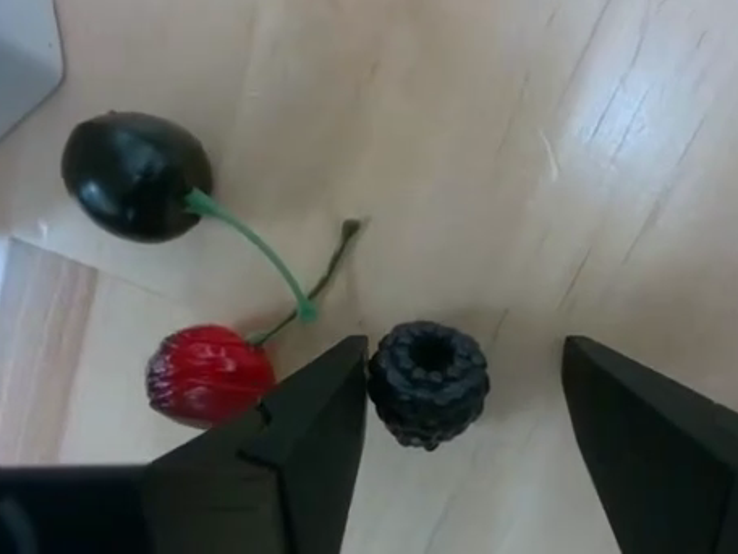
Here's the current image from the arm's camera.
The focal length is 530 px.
Q: Suppose another picture is butted against this photo's right edge. Is the red cherry @ <209, 373> nearer that shared border than the opposite edge?
A: No.
Q: If the image were rotated 180 degrees, which side of the blackberry would the dark cherry @ <135, 177> be on, right or left?
A: Right.
Q: If this photo were flipped vertically, top to bottom, would the blackberry be on the right or left side of the red cherry @ <209, 373>?
A: Right.
